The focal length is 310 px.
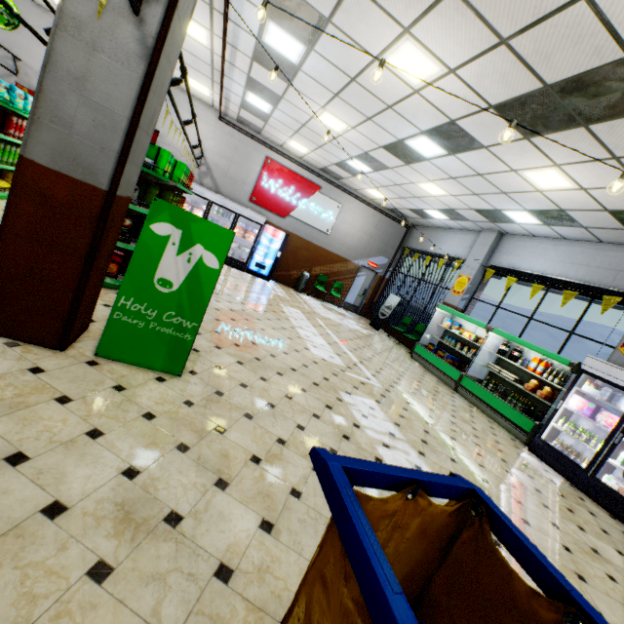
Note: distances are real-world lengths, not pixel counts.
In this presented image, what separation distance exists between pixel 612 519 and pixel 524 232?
7.32m

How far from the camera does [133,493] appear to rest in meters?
1.97

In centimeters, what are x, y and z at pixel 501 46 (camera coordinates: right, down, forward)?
(229, -321, 377)

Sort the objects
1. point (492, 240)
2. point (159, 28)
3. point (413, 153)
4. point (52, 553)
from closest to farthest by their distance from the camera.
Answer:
point (52, 553) → point (159, 28) → point (413, 153) → point (492, 240)

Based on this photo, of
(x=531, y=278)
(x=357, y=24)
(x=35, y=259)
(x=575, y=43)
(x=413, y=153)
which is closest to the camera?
(x=35, y=259)

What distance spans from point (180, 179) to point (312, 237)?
842cm

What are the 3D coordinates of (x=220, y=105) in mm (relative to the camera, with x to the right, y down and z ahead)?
(-2858, -6465, 9781)

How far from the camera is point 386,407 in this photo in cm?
533

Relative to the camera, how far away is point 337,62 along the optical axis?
550 cm

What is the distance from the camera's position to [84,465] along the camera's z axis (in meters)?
2.00

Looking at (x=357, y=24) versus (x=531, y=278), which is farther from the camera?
(x=531, y=278)

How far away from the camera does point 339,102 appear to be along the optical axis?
6828 millimetres

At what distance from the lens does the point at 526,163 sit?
19.3 ft

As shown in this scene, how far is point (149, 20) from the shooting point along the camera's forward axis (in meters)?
2.42

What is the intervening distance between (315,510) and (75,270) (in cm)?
292

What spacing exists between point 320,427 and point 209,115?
1196cm

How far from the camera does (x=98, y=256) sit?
293cm

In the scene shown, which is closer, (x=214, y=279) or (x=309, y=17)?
(x=214, y=279)

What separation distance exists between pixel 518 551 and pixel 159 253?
3.42 metres

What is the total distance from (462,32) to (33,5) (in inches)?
501

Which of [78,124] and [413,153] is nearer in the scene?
[78,124]

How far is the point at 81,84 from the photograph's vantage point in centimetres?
242

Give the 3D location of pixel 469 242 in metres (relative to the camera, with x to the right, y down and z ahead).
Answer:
(5.79, -2.56, 11.48)
